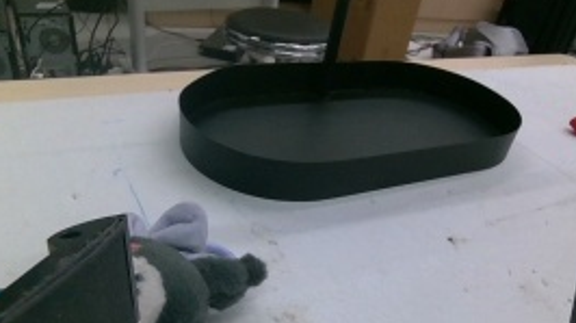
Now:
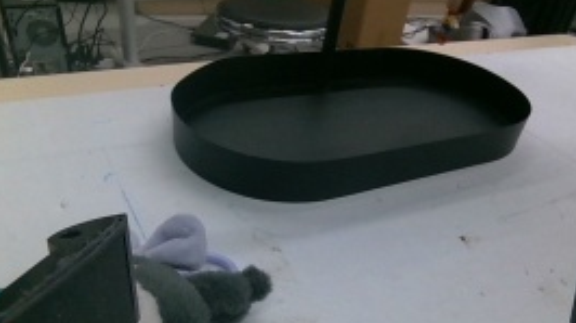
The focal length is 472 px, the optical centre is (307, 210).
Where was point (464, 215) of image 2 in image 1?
[453, 218]
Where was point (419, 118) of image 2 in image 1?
[414, 127]
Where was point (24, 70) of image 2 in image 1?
[35, 76]
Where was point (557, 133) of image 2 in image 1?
[548, 146]
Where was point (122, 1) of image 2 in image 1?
[133, 12]
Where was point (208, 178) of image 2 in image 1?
[212, 176]
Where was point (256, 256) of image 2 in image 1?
[253, 248]
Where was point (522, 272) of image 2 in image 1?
[506, 271]
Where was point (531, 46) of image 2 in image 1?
[529, 64]
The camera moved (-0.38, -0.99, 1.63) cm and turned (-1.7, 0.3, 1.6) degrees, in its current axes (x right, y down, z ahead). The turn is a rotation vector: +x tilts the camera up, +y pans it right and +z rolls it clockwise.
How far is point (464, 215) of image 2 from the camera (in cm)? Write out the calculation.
Match in image 1: (453, 218)
Lens distortion: small
Corrected for the turn = (453, 218) rotated by (1.7, -0.3, -1.6) degrees = (450, 200)
Disparity in y = 200 − 215 = -15 px
Pixels from centre = 200 − 210 = -10 px
Depth = (focal length × move down − pixels from centre × move ahead) ÷ disparity = (472 × (-0.99) − (-10) × 1.63) ÷ (-15) = (-467.28 − (-16.3)) ÷ (-15) = -450.98 ÷ (-15) = 30.1 cm
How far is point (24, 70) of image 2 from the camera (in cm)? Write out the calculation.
Match in image 1: (35, 76)
Lens distortion: small
Corrected for the turn = (35, 76) rotated by (1.7, -0.3, -1.6) degrees = (25, 68)
Disparity in y = 68 − 70 = -2 px, too small to triangulate
Estimated depth ≈ 132.6 cm
